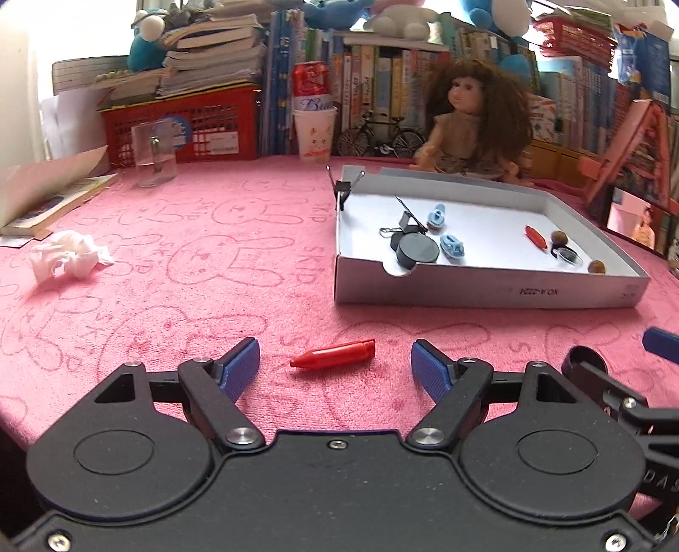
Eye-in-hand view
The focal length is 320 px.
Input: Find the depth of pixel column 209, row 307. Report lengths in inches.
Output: roughly 7.8 inches
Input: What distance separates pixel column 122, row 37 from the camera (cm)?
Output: roughly 49.8 centimeters
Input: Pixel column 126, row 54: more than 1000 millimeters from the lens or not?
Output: no
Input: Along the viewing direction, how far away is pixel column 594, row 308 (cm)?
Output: roughly 20.6 centimeters
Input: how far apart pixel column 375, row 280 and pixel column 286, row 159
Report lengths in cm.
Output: roughly 44.6 centimeters
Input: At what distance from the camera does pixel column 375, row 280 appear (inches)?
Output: roughly 7.6 inches
